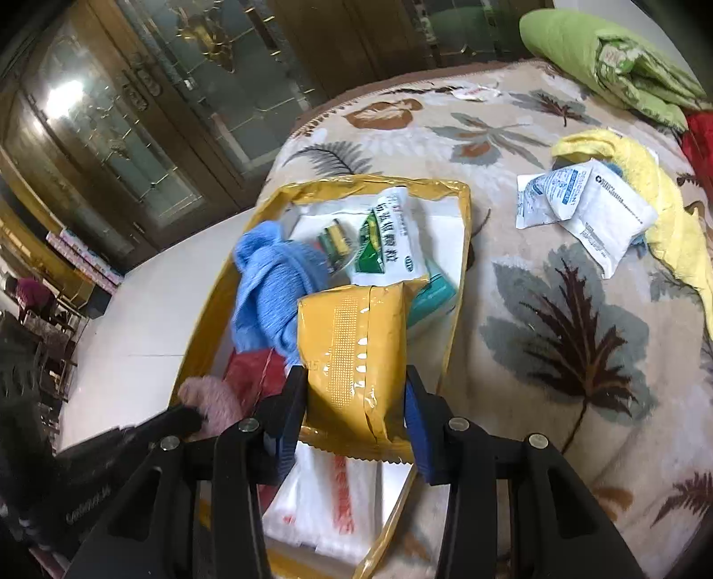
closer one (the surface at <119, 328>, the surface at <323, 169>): the surface at <323, 169>
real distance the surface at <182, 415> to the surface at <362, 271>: 6.0 inches
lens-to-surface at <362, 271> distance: 7.5 inches
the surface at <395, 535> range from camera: 4.8 inches
